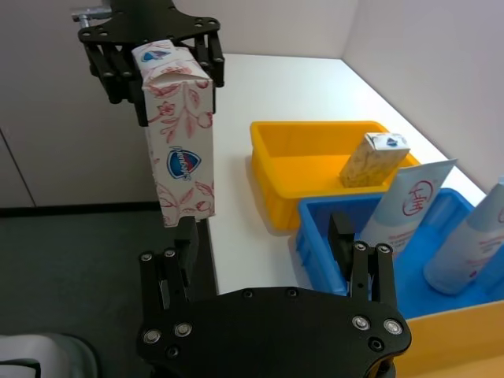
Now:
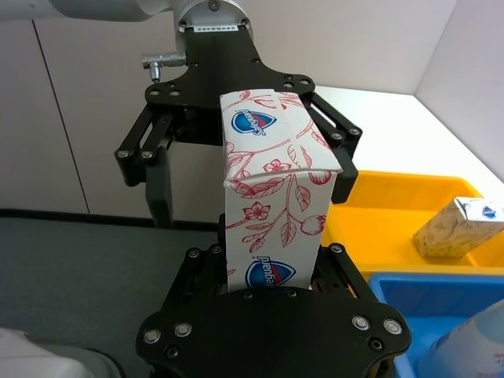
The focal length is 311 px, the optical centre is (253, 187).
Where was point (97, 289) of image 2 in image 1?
[55, 279]
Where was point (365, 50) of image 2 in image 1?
[294, 17]
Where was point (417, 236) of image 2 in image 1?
[342, 173]
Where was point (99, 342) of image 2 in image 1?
[65, 328]
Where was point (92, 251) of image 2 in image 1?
[45, 243]
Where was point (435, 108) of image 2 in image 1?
[359, 69]
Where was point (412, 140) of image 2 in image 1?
[339, 98]
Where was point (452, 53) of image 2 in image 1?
[368, 17]
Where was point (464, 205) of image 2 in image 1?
[372, 138]
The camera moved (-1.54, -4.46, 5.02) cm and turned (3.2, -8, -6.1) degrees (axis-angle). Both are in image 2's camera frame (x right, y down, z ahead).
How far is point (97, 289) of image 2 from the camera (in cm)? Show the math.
Match in image 1: (55, 279)
Lens distortion: small
Corrected for the turn = (55, 279) rotated by (-3.2, 8, 6.1) degrees = (100, 272)
Parallax in y = 272 − 289 = -17 px
Pixels from centre = 272 − 187 = 85 px
Depth = (focal length × move down − pixels from centre × move ahead) / parallax = (311 × (-4.46) − 85 × 5.02) / (-17) = (-1387.06 − 426.7) / (-17) = -1813.76 / (-17) = 106.7 cm
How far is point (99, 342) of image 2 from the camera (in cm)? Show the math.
Match in image 1: (65, 328)
Lens distortion: small
Corrected for the turn = (65, 328) rotated by (-3.2, 8, 6.1) degrees = (103, 320)
Parallax in y = 320 − 342 = -22 px
Pixels from centre = 320 − 187 = 133 px
Depth = (focal length × move down − pixels from centre × move ahead) / parallax = (311 × (-4.46) − 133 × 5.02) / (-22) = (-1387.06 − 667.66) / (-22) = -2054.72 / (-22) = 93.4 cm
